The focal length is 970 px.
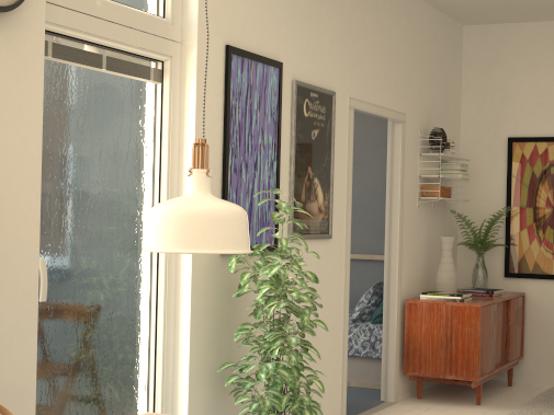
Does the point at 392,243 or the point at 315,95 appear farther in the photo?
the point at 392,243

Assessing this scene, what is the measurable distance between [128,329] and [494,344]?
3416 mm

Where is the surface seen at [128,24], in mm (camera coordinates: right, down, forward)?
(-615, -766, 4159)

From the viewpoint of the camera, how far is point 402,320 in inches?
269

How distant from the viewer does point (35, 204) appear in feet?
11.7

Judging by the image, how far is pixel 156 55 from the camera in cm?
435

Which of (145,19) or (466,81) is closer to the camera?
(145,19)

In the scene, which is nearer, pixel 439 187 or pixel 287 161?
pixel 287 161

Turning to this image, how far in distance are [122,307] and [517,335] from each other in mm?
4124

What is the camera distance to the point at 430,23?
722cm

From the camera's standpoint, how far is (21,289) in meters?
3.52

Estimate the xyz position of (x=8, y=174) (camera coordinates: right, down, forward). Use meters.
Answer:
(-0.92, -0.11, 3.45)

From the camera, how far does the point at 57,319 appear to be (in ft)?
12.7

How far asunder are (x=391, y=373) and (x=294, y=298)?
2.62m

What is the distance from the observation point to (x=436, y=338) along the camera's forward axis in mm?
6650

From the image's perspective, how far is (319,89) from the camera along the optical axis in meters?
5.54

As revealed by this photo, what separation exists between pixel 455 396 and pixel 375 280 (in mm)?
1542

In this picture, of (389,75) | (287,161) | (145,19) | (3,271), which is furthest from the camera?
(389,75)

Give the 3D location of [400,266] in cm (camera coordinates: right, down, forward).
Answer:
(87, 41, 676)

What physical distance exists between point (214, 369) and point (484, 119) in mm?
4039

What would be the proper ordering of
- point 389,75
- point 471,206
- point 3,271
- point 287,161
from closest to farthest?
1. point 3,271
2. point 287,161
3. point 389,75
4. point 471,206

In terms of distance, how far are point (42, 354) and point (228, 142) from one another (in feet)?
4.61

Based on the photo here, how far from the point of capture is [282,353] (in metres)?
4.43
